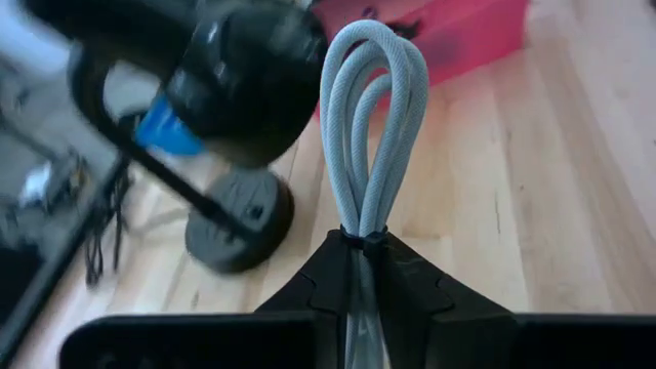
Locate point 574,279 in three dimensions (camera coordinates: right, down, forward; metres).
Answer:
(0.161, 0.061, 0.217)

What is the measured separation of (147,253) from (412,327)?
1.441ft

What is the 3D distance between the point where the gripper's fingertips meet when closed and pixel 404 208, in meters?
0.200

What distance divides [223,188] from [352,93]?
32.3cm

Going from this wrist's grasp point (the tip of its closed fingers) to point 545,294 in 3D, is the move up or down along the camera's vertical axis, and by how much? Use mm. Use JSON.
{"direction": "down", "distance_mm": 53}

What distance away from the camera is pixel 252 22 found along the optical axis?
20.1 centimetres

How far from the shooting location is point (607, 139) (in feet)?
0.845

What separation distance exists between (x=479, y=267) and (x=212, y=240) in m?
0.250

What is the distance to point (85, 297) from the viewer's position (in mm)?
423

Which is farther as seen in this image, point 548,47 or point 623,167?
point 548,47

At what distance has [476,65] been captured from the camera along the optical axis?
1.144 ft

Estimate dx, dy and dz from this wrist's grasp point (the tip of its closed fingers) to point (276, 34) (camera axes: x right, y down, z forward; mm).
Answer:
(-44, -114, 96)

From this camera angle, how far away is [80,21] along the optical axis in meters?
0.168

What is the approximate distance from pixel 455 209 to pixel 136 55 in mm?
252

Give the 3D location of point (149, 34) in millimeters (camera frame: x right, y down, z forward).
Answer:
(-100, -84, 181)

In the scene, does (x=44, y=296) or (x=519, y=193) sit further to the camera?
(x=44, y=296)

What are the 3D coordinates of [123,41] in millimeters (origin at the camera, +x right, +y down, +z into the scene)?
(-113, -80, 179)

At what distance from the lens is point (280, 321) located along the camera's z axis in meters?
0.035

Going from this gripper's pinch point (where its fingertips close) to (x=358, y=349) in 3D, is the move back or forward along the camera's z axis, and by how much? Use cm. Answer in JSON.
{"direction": "back", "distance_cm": 2.5}

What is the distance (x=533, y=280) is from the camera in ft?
0.745

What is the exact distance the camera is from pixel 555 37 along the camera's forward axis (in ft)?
1.106

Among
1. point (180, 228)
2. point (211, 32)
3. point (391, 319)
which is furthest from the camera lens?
point (180, 228)

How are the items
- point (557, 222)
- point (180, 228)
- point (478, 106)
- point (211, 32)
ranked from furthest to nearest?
point (180, 228), point (478, 106), point (557, 222), point (211, 32)

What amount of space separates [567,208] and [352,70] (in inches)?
9.31

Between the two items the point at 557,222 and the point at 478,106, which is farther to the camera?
the point at 478,106

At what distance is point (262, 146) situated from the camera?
22.1 centimetres

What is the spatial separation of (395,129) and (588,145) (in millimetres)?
260
